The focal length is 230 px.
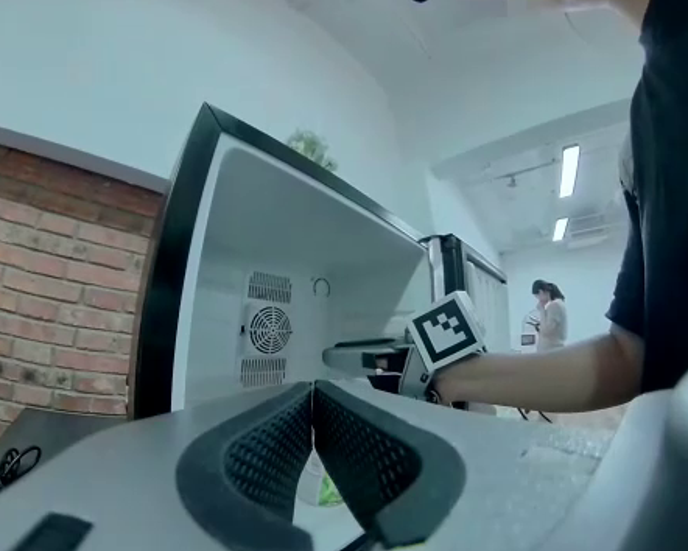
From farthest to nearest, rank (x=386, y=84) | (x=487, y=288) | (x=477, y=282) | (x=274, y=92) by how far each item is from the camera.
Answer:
1. (x=386, y=84)
2. (x=274, y=92)
3. (x=487, y=288)
4. (x=477, y=282)

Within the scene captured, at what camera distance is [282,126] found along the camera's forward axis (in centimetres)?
86.0

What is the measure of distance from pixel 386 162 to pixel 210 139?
1.57 m

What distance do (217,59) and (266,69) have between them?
0.26 metres

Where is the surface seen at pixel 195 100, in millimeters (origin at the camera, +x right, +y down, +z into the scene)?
(-490, -595, 581)

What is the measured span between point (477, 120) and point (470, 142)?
0.18 m

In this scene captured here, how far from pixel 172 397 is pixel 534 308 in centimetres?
497.6

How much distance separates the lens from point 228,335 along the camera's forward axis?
344 millimetres

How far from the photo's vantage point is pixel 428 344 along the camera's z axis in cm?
24.6

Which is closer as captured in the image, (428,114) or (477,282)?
(477,282)

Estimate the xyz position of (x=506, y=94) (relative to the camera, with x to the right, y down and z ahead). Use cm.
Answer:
(113.6, -119.1, 119.2)

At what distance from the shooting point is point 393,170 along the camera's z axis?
155.9 cm

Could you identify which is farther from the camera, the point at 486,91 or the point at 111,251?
the point at 486,91

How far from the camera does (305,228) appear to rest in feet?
1.02

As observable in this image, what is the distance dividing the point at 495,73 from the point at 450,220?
1.16 metres

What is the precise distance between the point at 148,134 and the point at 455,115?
5.990ft

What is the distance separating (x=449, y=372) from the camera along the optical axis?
0.25m

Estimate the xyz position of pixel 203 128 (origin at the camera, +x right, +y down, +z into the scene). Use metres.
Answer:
(-0.106, -0.113, 0.142)

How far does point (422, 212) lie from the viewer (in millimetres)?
1392

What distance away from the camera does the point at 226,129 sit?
0.16 metres

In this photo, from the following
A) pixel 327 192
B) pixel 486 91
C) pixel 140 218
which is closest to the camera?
pixel 327 192

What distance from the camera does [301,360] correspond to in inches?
17.62
